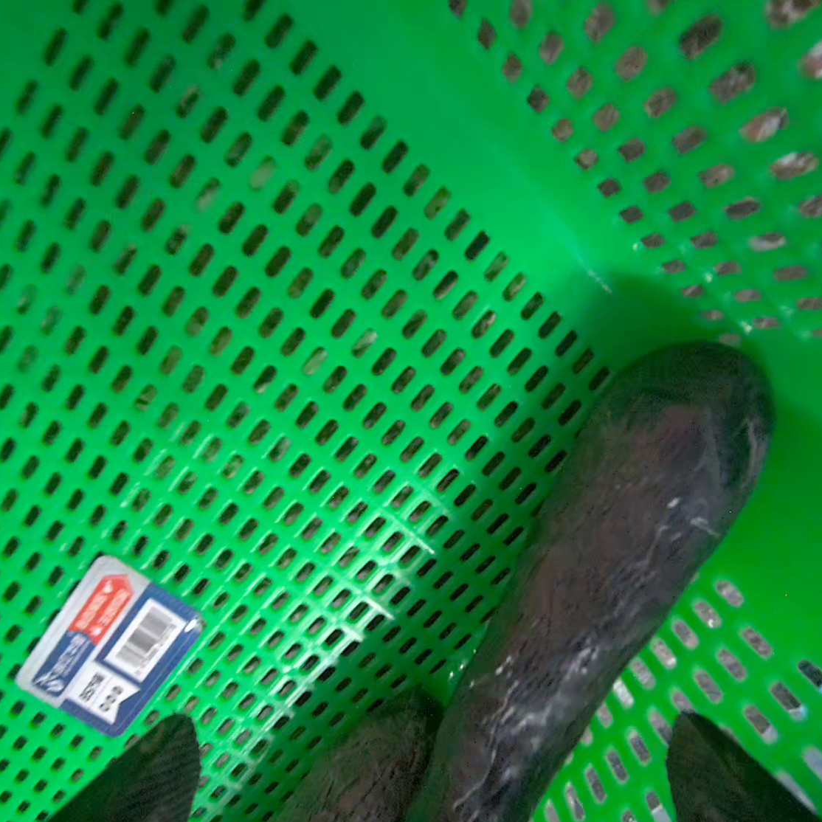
Input: Where would you grab the eggplant at <659, 477>, its left or right side, to pull it out toward the nearest side edge of the image?
Output: right
Input: If the image were flipped top to bottom before planning, on which side, right or left, would the eggplant at <659, 477> appear?
Output: right
Input: Which way does the green basket at <196, 290> travel if it's shoved inward, toward the photo's middle, left or right?
Output: right
